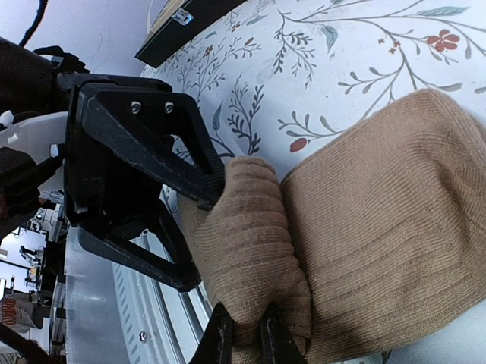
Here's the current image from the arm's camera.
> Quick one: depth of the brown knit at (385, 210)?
roughly 3.1 inches
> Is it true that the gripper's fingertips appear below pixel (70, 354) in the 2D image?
no
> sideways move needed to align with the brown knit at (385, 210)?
1.8 inches right
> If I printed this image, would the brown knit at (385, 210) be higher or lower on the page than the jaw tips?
higher
